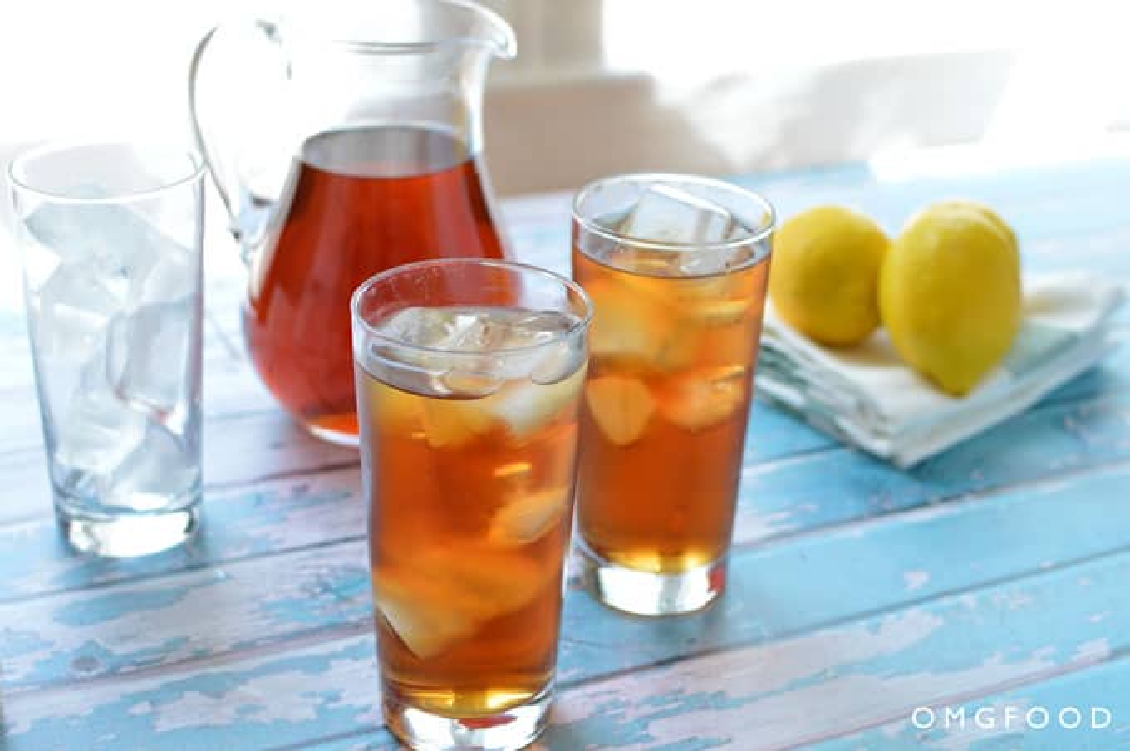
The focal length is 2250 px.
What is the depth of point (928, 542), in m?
0.889
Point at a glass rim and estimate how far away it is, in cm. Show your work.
Position in the image: (469, 261)
Edge pixels: (349, 303), (592, 306)
Apparent span = √((592 - 349)² + (306 - 303)²) = 243 px
Physical span ≈ 7.9 cm
Distance = focal length × physical span / apparent span = 2250 × 7.9 / 243 = 73.1 cm
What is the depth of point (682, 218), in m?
0.822
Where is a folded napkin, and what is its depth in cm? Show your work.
Position in the image: (911, 401)
Edge pixels: (771, 401), (1107, 334)
Apparent span = √((1107 - 771)² + (401 - 334)²) = 343 px
Physical span ≈ 14.8 cm
Distance = focal length × physical span / apparent span = 2250 × 14.8 / 343 = 97.1 cm
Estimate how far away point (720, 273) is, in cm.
79.4
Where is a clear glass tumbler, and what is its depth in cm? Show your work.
Position in the image: (665, 381)
Edge pixels: (652, 613), (678, 175)
Apparent span = √((678 - 652)² + (613 - 175)²) = 439 px
Physical span ≈ 15.9 cm
Distance = focal length × physical span / apparent span = 2250 × 15.9 / 439 = 81.5 cm
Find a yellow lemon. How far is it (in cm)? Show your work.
Position in the image: (953, 293)
Edge pixels: (949, 392), (954, 201)
Apparent span = √((954 - 949)² + (392 - 201)²) = 191 px
Physical span ≈ 8.1 cm
Distance = focal length × physical span / apparent span = 2250 × 8.1 / 191 = 95.4 cm
